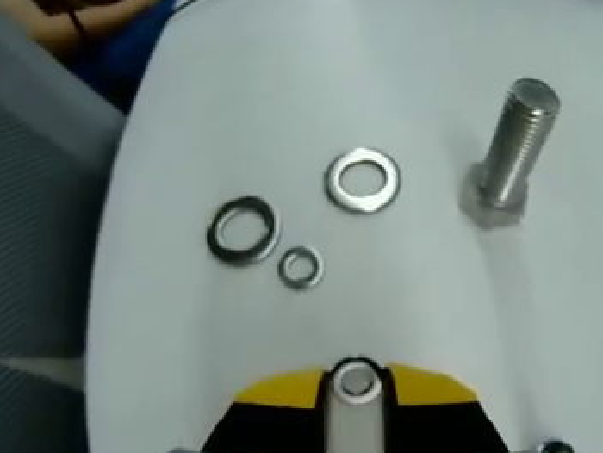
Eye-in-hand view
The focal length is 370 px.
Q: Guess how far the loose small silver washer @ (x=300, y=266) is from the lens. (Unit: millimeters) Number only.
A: 156
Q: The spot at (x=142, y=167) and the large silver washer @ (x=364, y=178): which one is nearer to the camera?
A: large silver washer @ (x=364, y=178)
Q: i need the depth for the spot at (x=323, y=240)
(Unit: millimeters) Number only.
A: 160
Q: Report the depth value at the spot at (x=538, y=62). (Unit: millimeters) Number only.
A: 195
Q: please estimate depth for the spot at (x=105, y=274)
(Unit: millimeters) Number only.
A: 173
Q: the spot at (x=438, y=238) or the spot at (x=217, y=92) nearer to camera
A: spot at (x=438, y=238)
